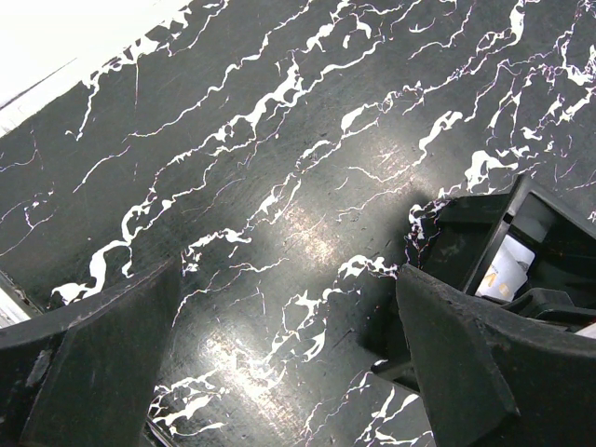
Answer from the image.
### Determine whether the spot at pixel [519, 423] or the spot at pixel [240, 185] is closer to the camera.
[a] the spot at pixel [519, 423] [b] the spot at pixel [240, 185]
[a]

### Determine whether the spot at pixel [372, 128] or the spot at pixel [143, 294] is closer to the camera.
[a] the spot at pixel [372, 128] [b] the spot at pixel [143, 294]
[b]

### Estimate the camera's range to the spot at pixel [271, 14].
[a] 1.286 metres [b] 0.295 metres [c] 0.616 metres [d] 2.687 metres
[b]

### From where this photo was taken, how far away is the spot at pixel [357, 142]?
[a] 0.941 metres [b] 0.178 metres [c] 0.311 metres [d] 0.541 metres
[c]

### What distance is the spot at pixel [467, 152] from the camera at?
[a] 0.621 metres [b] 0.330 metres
[b]

